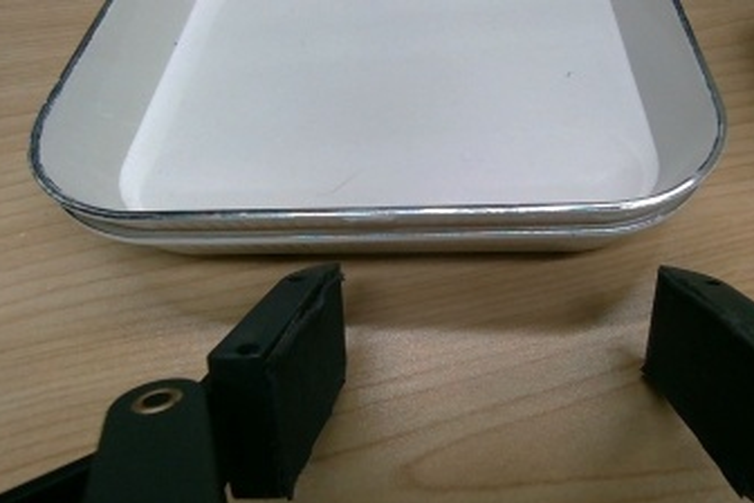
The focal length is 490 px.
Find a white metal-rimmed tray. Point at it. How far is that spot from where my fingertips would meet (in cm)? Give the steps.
Where the fingertips would meet: pixel (493, 302), depth ≈ 11.4 cm
White metal-rimmed tray: pixel (256, 124), depth ≈ 13.7 cm
Forward = object depth − fingertip depth = 13.7 − 11.4 = 2.3 cm
Right of the fingertips ≈ -6.4 cm
Down from the fingertips ≈ -4.8 cm
Total distance = √(forward² + right² + down²) = √(2.3² + (-6.4)² + (-4.8)²) = 8.3 cm
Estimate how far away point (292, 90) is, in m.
0.143
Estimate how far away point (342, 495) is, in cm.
9.2
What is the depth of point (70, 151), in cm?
11.3
